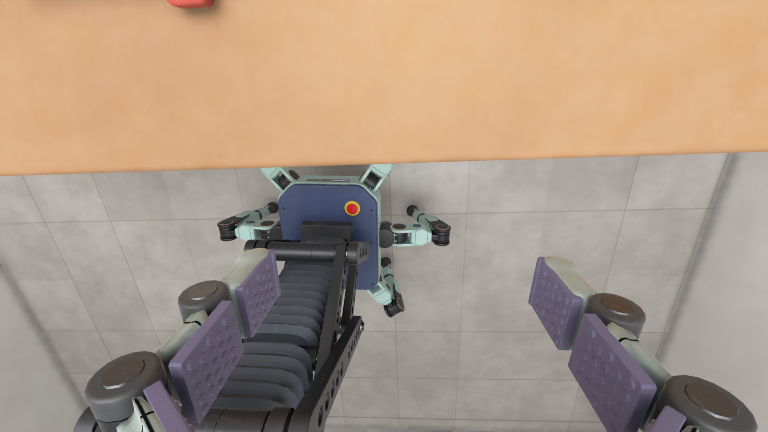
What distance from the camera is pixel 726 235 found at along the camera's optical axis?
1.181m

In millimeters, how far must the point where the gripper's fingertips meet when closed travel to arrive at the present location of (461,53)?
313

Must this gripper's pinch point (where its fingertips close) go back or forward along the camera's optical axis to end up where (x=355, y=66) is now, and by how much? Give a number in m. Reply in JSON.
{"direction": "forward", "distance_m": 0.234}

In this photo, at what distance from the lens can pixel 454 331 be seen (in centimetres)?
151.9

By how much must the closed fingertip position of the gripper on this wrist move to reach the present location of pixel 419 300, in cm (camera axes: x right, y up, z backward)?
(15.2, -35.5, -132.4)

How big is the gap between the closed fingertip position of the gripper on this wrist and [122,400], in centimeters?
9.4

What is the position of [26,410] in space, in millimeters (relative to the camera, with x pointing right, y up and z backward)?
(-1757, -956, -1599)

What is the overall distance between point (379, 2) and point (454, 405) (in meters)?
1.869

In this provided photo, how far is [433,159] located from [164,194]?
1.327 m

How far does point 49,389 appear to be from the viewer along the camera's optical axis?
5.588ft

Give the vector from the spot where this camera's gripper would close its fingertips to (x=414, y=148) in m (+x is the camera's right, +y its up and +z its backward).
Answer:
(0.030, 0.108, -0.266)

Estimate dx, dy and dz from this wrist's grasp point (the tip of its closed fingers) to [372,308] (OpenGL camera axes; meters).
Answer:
(-0.061, -0.400, -1.356)

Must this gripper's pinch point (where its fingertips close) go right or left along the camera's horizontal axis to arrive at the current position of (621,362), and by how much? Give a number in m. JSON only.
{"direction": "right", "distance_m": 0.052}

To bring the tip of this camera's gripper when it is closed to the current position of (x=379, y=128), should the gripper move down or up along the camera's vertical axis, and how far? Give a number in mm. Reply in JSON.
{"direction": "up", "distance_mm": 131}

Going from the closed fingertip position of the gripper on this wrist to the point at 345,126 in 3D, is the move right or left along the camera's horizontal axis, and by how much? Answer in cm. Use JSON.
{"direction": "left", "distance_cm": 5.5}

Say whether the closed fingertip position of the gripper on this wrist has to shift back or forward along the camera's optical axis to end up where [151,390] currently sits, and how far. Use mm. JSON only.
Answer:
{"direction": "back", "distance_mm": 64}

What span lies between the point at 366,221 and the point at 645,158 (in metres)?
1.031

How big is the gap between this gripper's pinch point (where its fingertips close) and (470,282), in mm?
1351

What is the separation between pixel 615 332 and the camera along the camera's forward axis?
9.0 cm

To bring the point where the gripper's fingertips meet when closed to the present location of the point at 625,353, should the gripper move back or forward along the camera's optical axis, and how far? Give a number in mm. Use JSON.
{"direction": "back", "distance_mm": 54}
